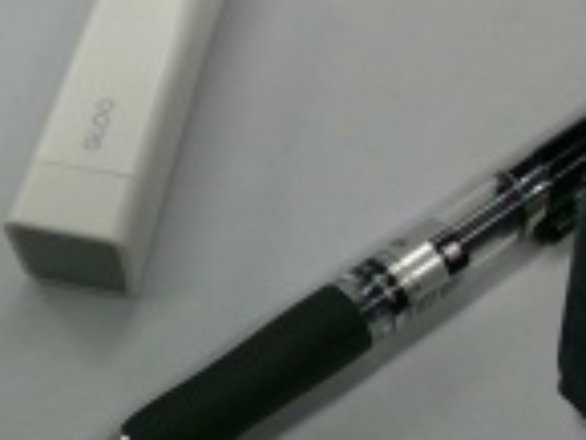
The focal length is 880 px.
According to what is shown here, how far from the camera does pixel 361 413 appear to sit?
0.446 ft

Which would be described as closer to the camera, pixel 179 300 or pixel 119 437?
pixel 119 437

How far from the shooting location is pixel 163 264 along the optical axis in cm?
14.9

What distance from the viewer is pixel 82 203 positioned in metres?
0.132

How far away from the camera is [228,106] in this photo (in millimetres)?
168

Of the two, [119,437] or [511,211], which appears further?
[511,211]

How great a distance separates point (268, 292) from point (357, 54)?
0.057m

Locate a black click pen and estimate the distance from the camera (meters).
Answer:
(402, 284), 0.139 meters

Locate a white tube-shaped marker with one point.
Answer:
(127, 111)

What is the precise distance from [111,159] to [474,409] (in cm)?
6.7

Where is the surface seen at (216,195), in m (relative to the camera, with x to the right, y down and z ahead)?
(-0.014, -0.004, 0.157)

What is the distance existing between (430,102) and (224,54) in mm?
42

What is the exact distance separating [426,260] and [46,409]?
0.208 feet

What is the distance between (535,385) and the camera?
140mm

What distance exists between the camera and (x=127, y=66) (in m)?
0.146

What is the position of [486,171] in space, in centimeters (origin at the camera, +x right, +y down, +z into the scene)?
(3.4, -0.9, 16.2)

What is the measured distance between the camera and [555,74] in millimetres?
176

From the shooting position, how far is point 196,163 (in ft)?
0.527
